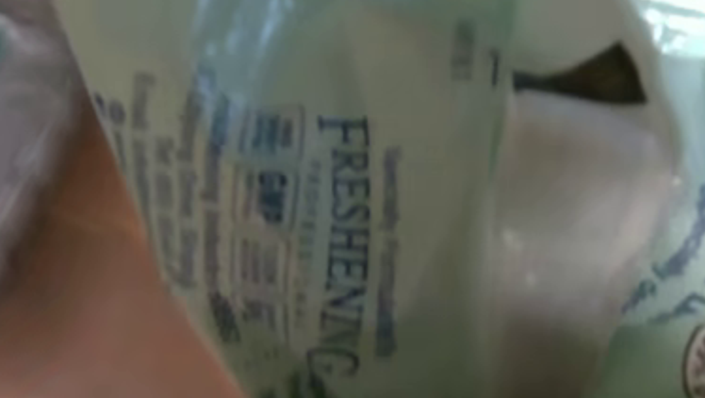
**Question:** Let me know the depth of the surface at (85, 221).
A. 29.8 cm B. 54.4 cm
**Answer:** B

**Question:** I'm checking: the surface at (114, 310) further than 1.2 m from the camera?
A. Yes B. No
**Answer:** B

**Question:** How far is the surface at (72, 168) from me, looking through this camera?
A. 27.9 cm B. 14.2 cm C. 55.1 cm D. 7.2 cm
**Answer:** C

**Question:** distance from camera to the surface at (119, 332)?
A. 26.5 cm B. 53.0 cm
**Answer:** B

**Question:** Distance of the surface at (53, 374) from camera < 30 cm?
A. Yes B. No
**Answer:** B

